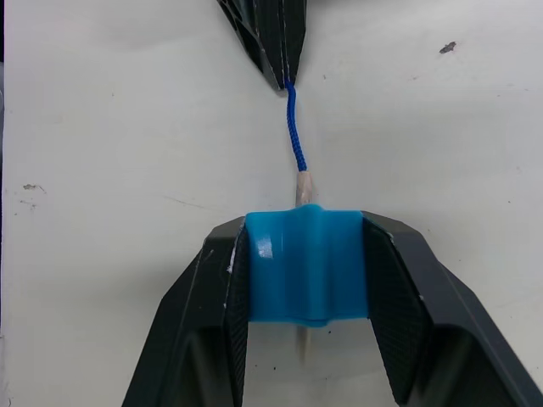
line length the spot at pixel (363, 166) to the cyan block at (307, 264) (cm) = 4.3
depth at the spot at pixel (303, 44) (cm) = 12.0
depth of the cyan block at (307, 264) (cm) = 8.1
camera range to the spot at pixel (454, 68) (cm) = 11.7
